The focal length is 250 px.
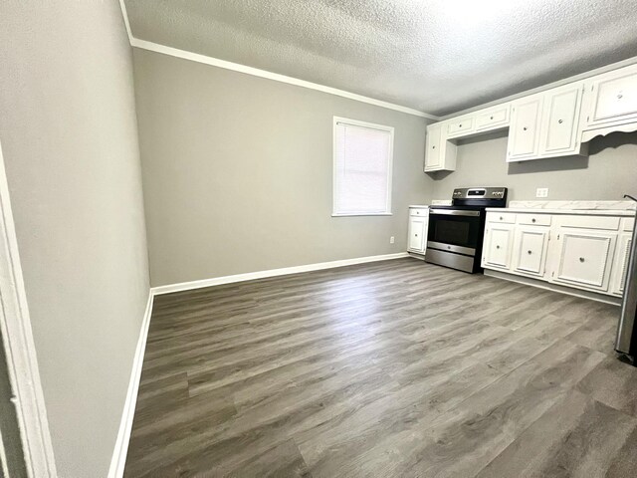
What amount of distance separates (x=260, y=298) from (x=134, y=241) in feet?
4.10

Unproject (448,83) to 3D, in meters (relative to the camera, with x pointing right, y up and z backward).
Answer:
(1.71, 2.06, -3.31)

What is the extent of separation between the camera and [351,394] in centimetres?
133

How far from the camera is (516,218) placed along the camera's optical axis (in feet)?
10.5

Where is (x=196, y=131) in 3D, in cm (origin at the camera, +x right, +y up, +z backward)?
(-135, 118, -278)

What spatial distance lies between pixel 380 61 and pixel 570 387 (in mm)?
3242

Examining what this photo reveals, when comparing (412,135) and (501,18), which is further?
(412,135)

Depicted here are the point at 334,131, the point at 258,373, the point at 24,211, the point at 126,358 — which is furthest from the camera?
the point at 334,131

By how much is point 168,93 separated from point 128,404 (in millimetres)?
2802

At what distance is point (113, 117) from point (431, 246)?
13.8 ft

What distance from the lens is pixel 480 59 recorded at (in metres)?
2.73

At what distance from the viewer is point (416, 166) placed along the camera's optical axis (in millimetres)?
4562

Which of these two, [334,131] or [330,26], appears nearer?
[330,26]

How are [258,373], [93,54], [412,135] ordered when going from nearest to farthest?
[93,54] → [258,373] → [412,135]

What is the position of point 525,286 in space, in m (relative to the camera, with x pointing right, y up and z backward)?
(2.57, -0.59, -3.12)

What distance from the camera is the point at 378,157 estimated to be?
415cm

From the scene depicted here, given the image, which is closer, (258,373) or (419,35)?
(258,373)

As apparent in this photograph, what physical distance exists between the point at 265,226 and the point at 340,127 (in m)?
1.86

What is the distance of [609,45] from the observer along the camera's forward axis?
2.45 m

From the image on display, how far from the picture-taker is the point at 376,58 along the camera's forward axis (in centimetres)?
276

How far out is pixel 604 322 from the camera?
7.11 feet

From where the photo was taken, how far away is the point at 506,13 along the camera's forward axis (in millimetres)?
2066

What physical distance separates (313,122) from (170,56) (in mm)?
1721
